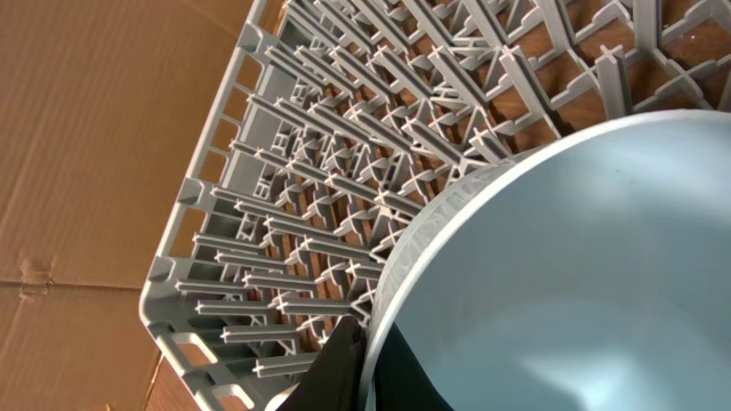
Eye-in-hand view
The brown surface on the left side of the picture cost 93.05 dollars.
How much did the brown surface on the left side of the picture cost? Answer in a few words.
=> 93.05 dollars
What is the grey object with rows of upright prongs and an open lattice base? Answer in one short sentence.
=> It is a dish rack.
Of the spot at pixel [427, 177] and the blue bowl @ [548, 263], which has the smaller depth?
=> blue bowl @ [548, 263]
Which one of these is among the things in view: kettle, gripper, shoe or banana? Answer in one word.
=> Gripper
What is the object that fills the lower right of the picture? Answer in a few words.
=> a light-blue bowl
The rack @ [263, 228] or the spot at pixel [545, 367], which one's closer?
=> spot at pixel [545, 367]
